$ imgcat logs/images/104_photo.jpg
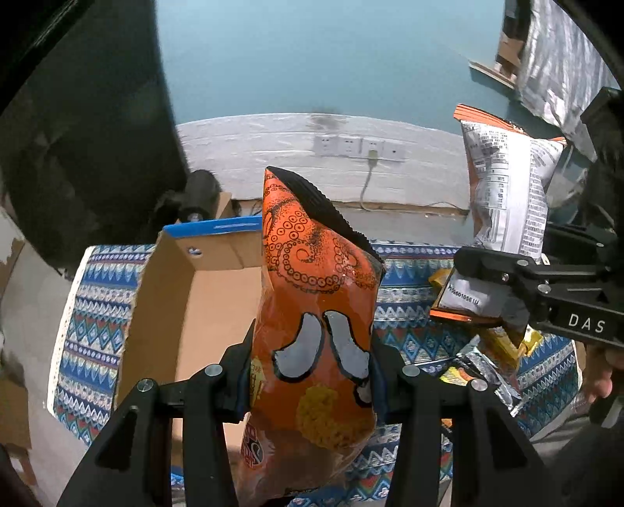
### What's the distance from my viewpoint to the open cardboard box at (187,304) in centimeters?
Somewhere near 34.5 centimetres.

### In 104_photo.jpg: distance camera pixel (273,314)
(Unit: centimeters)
The camera is 8.3 centimetres from pixel (273,314).

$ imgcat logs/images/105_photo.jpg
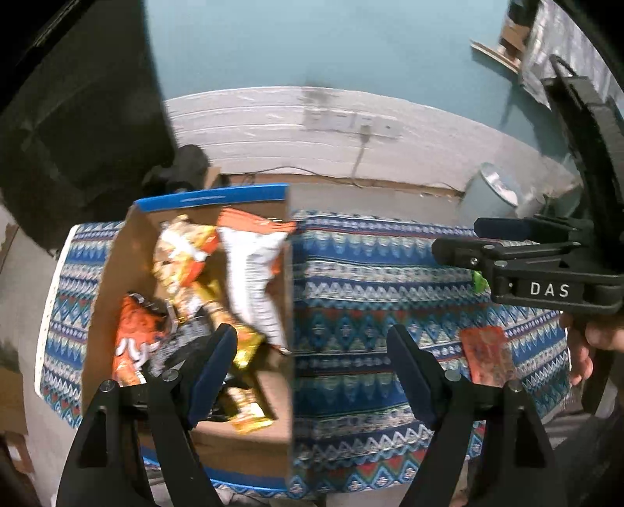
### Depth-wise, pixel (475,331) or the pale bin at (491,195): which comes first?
The nearer one is pixel (475,331).

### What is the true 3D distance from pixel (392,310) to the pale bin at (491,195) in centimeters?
~72.4 centimetres

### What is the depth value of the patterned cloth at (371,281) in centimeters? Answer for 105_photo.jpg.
Around 33.6 centimetres.

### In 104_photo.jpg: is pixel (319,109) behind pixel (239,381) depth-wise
yes

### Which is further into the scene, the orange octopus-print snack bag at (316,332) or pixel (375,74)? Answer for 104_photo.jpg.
Pixel (375,74) is the farther one.

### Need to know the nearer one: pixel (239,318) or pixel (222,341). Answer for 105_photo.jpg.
Pixel (222,341).

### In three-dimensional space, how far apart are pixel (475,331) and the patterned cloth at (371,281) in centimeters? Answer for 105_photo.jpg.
Just about 18.9 centimetres.

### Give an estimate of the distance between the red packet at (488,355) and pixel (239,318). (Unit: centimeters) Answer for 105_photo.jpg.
Somewhere around 34.9 centimetres.

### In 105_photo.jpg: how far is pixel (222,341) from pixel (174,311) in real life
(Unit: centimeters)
I'd say 18.3 centimetres.

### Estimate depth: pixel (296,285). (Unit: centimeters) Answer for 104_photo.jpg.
The camera is 8.5 centimetres from pixel (296,285).

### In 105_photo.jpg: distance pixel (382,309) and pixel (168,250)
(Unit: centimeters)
It comes to 28.4 centimetres.

